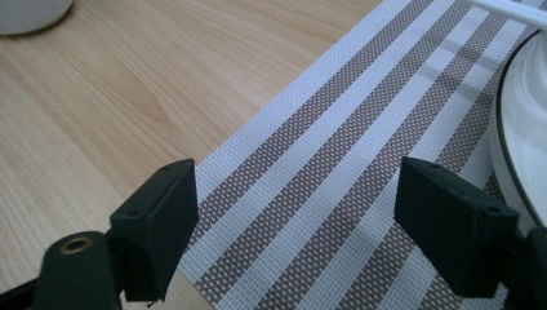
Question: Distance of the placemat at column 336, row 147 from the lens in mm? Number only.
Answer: 136

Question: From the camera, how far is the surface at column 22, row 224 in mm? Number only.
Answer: 118

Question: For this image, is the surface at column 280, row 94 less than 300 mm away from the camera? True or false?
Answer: true

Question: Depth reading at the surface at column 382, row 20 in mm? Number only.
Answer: 182

